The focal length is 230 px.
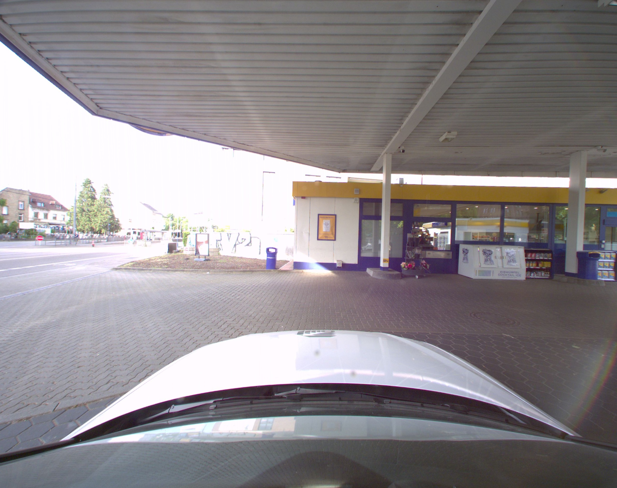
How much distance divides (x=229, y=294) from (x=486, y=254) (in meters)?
8.75

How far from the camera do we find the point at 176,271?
9.92m

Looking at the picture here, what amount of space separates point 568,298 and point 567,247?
12.5 ft

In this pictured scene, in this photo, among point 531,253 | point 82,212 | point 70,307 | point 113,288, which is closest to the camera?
point 70,307

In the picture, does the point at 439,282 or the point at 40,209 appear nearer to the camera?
the point at 439,282

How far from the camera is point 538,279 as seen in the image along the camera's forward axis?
8.37m

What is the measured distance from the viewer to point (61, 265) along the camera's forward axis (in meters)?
13.2

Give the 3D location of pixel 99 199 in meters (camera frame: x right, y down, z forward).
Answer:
(-58.71, -11.70, 63.59)

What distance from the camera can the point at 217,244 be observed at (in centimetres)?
1902

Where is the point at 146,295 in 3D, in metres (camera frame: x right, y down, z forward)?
(-4.58, 1.42, 6.35)

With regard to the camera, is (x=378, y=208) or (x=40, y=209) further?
(x=40, y=209)

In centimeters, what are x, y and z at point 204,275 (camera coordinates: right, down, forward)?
(-421, 127, 897)

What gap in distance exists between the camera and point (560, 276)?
832cm

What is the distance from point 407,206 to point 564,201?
5946 millimetres

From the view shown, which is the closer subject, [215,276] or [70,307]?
[70,307]

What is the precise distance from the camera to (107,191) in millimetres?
64899

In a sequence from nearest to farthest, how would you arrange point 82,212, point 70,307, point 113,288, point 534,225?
point 70,307 → point 113,288 → point 534,225 → point 82,212

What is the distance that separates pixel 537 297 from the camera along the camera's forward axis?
6016mm

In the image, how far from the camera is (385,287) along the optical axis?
6.77 m

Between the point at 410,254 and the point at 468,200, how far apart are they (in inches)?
134

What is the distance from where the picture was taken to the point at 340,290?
6.41 metres

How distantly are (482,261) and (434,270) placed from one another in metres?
1.62

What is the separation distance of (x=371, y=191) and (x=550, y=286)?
21.3 ft
